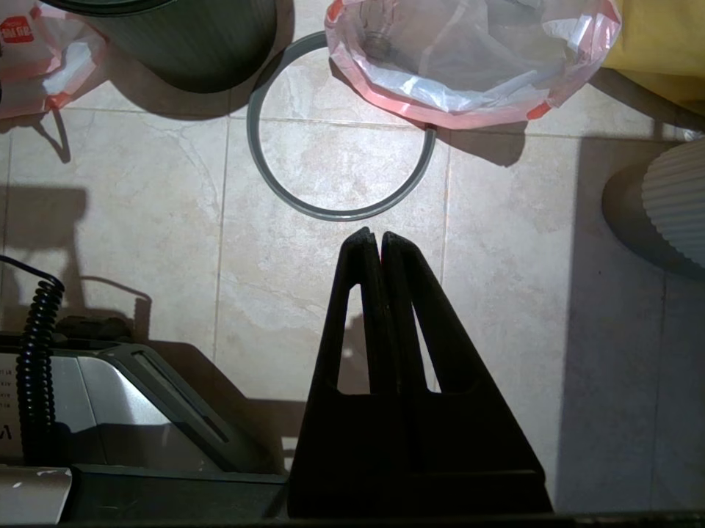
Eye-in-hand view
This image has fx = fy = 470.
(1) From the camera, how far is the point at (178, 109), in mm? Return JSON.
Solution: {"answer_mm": 648}
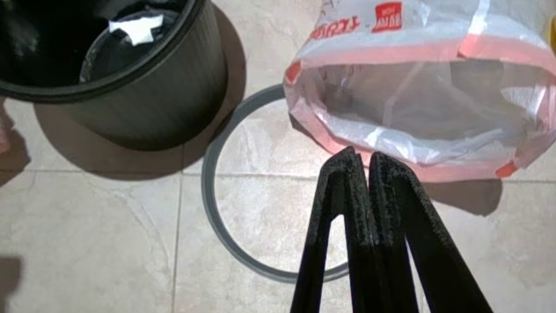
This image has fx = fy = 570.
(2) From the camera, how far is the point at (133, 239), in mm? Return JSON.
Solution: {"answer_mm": 720}
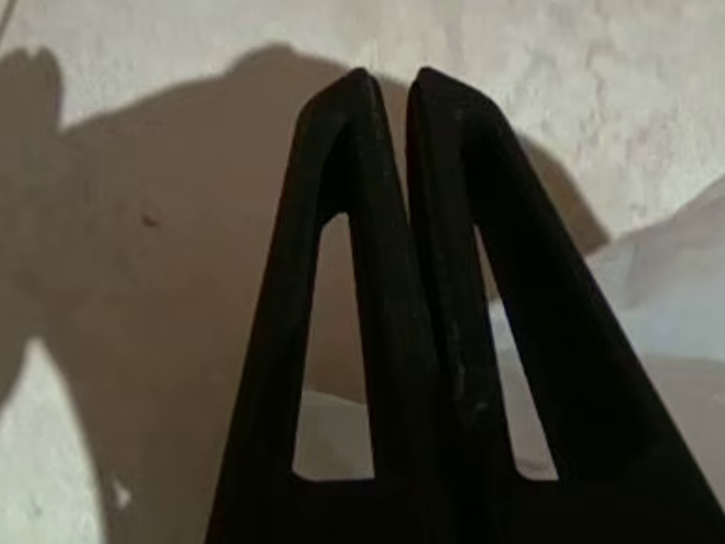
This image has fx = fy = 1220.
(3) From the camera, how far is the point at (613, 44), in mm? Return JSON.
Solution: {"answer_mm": 518}
